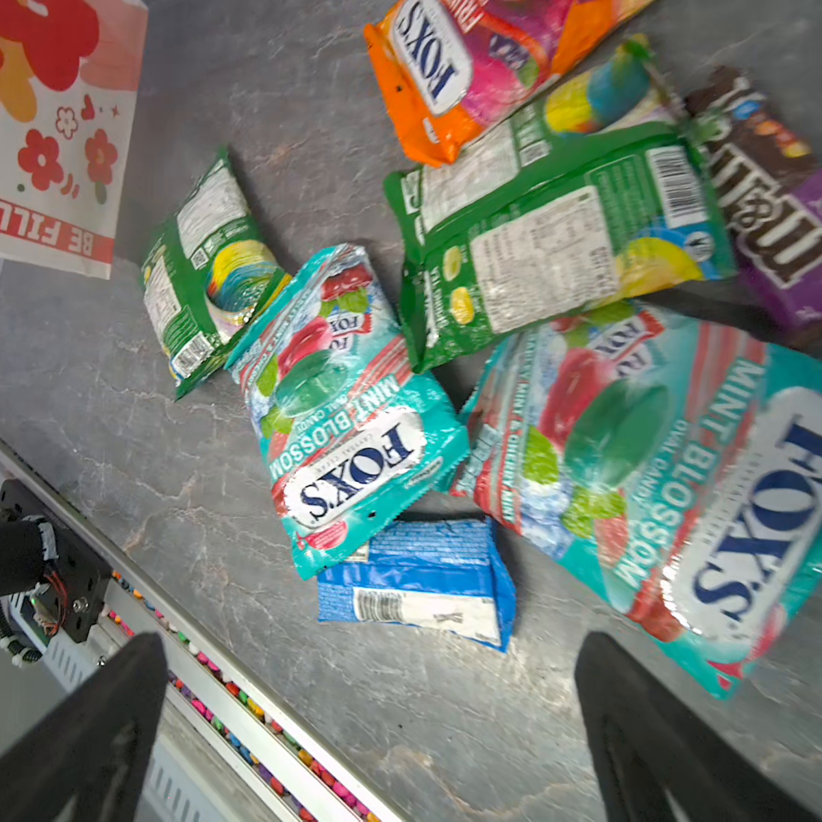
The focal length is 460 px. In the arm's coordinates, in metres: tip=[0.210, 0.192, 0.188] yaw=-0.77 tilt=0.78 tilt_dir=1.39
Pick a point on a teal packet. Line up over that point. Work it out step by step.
Teal packet: pixel (359, 429)
Going straight down, the gripper lands at: (523, 544)
Error right in the picture ≈ -0.083 m
Error up in the picture ≈ 0.059 m
Picture right, in the arm's axes = (cos(yaw), sin(yaw)) = (cos(-0.77), sin(-0.77)) = (0.718, -0.696)
Picture up, in the arm's axes = (-sin(yaw), cos(yaw)) = (0.696, 0.718)
Move = error right · picture right + error up · picture up = -0.083 · (0.718, -0.696) + 0.059 · (0.696, 0.718) = (-0.019, 0.100) m
Goal = tip + move = (0.210, 0.192) + (-0.019, 0.100) = (0.191, 0.292) m
Distance to move = √((-0.019)² + 0.100²) = 0.102 m
Already lined up (within 0.02 m)? 0.102 ≥ 0.02, so no
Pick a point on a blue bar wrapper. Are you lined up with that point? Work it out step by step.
Blue bar wrapper: pixel (428, 575)
Going straight down, the gripper lands at: (523, 544)
Error right in the picture ≈ -0.047 m
Error up in the picture ≈ -0.016 m
Picture right, in the arm's axes = (cos(yaw), sin(yaw)) = (cos(-0.77), sin(-0.77)) = (0.718, -0.696)
Picture up, in the arm's axes = (-sin(yaw), cos(yaw)) = (0.696, 0.718)
Move = error right · picture right + error up · picture up = -0.047 · (0.718, -0.696) + (-0.016) · (0.696, 0.718) = (-0.045, 0.021) m
Goal = tip + move = (0.210, 0.192) + (-0.045, 0.021) = (0.165, 0.213) m
Distance to move = √((-0.045)² + 0.021²) = 0.050 m
Lined up (within 0.02 m)? 0.050 ≥ 0.02, so no
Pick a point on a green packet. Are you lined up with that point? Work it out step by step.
Green packet: pixel (214, 275)
Going straight down, the gripper lands at: (523, 544)
Error right in the picture ≈ -0.206 m
Error up in the picture ≈ 0.171 m
Picture right, in the arm's axes = (cos(yaw), sin(yaw)) = (cos(-0.77), sin(-0.77)) = (0.718, -0.696)
Picture up, in the arm's axes = (-sin(yaw), cos(yaw)) = (0.696, 0.718)
Move = error right · picture right + error up · picture up = -0.206 · (0.718, -0.696) + 0.171 · (0.696, 0.718) = (-0.029, 0.266) m
Goal = tip + move = (0.210, 0.192) + (-0.029, 0.266) = (0.181, 0.458) m
Distance to move = √((-0.029)² + 0.266²) = 0.268 m
Lined up (within 0.02 m)? 0.268 ≥ 0.02, so no
